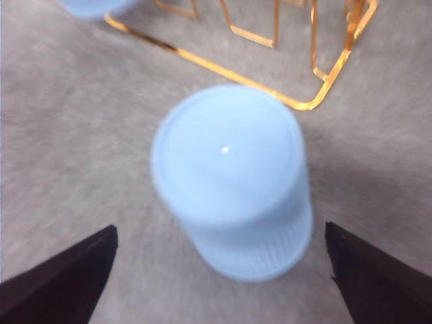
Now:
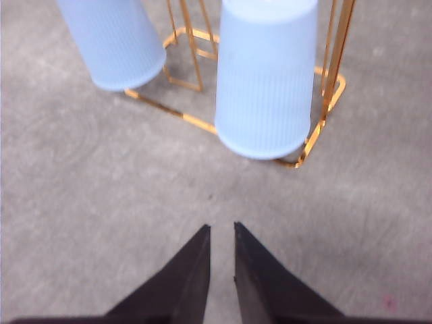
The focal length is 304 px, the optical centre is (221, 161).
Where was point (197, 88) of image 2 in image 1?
[191, 14]
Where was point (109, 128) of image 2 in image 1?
[88, 66]
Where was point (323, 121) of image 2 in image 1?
[348, 52]
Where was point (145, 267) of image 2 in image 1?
[130, 227]
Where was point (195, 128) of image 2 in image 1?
[188, 64]
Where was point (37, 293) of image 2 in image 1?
[12, 254]
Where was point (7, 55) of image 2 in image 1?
out of view
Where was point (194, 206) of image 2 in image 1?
hidden
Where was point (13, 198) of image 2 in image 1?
out of view
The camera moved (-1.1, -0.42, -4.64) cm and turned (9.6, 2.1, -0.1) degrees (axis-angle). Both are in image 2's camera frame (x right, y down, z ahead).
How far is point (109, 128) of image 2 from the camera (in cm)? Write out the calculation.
Match in image 1: (88, 66)
Lens distortion: small
Without the rotation = (88, 66) rotated by (-9.6, -2.1, 0.1) degrees = (80, 118)
Disparity in x = 80 - 109 = -29 px
Pixels from centre = 80 - 221 = -141 px
Depth = (focal length * move right - pixels from centre * move ahead) / disparity = (304 * (-1.1) - (-141) * (-4.64)) / (-29) = (-334.4 - 654.24) / (-29) = -988.64 / (-29) = 34.1 cm
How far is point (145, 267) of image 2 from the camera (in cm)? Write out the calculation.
Match in image 1: (130, 227)
Lens distortion: small
Without the rotation = (130, 227) rotated by (-9.6, -2.1, 0.1) degrees = (112, 284)
Disparity in x = 112 - 145 = -33 px
Pixels from centre = 112 - 221 = -109 px
Depth = (focal length * move right - pixels from centre * move ahead) / disparity = (304 * (-1.1) - (-109) * (-4.64)) / (-33) = (-334.4 - 505.76) / (-33) = -840.16 / (-33) = 25.5 cm
